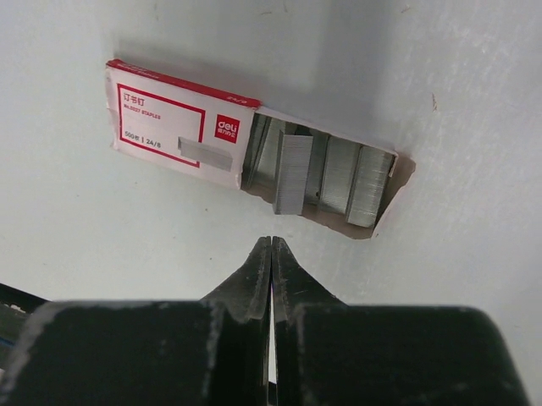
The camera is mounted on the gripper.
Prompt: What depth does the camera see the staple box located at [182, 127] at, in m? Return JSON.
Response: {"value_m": 0.137}

